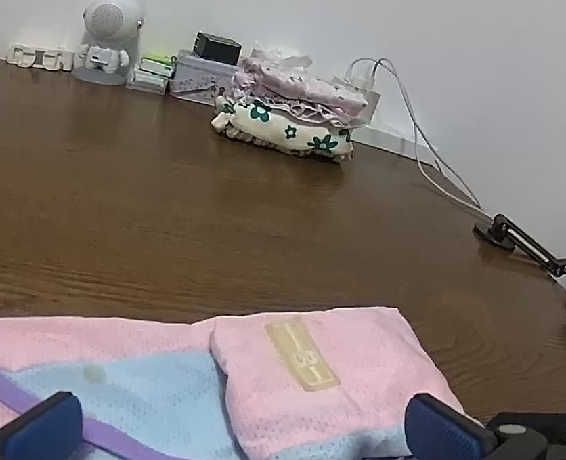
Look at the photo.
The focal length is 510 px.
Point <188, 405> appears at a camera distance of 20 centimeters.
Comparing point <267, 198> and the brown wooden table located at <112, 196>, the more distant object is point <267, 198>.
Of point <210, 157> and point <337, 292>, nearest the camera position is point <337, 292>.
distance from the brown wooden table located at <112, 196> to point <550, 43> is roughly 85 centimeters
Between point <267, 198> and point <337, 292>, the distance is 14 centimeters.
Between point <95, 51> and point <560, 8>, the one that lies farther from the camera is point <560, 8>.
